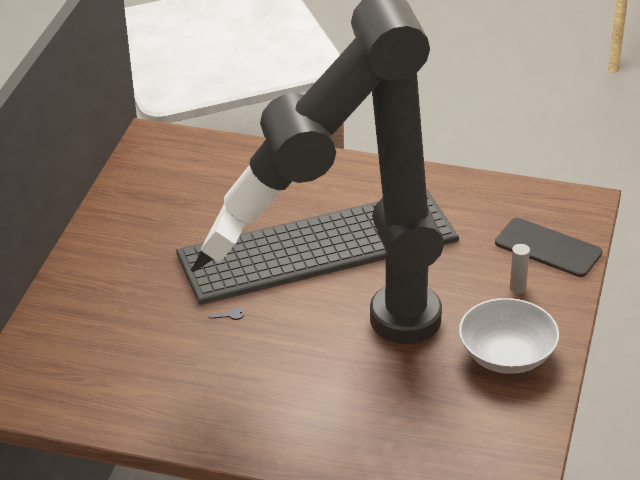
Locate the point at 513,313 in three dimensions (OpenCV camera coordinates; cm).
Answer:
(29.0, 11.0, 237.3)

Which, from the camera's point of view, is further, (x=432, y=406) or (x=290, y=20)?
(x=290, y=20)

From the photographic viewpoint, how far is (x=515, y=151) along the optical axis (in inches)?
148.73

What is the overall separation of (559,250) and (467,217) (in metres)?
0.17

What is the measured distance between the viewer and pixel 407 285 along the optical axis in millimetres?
2318

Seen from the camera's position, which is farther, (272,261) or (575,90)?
(575,90)

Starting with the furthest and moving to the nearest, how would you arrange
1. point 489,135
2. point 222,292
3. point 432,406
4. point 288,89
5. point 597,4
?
point 597,4 > point 489,135 > point 288,89 > point 222,292 > point 432,406

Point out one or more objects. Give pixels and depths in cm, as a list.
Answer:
- cylinder (519, 268): 241.7 cm
- key (231, 314): 242.0 cm

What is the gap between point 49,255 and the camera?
2540mm

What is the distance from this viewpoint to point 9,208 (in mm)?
2361

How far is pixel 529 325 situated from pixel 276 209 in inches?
19.48

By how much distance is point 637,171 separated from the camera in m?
3.71

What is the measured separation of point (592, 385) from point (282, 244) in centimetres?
93.1

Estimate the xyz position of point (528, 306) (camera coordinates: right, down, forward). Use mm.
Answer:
(311, 99, 2362)

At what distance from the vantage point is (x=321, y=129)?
204.6cm

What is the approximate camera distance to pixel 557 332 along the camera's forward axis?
2311mm

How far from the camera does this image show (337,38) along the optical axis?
4173 millimetres

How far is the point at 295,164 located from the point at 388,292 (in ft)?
1.20
